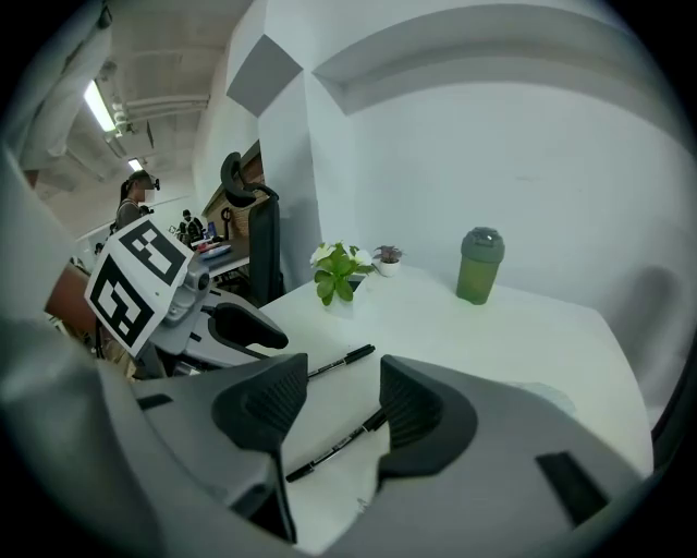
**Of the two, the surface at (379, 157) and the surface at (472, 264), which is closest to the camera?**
the surface at (472, 264)

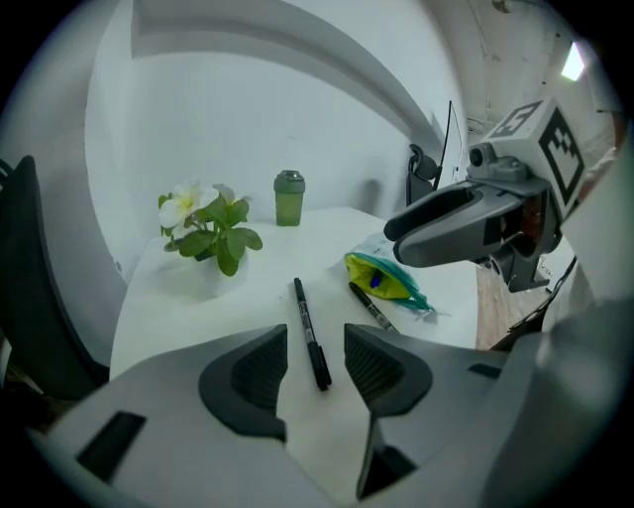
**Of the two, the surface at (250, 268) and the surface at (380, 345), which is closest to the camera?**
the surface at (380, 345)

